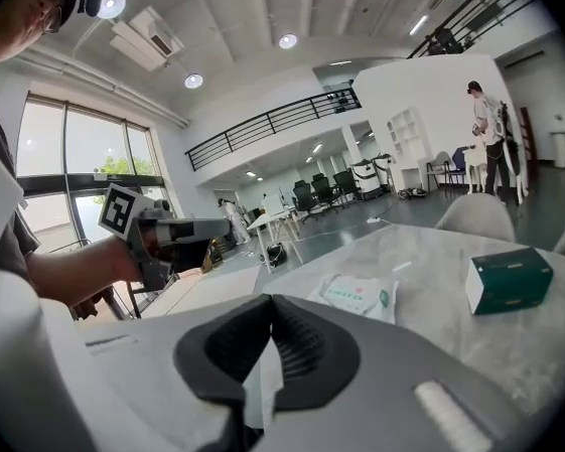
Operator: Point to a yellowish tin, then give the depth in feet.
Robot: No yellowish tin in view, so I can't say.
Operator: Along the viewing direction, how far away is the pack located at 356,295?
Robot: The depth is 1.1 ft.
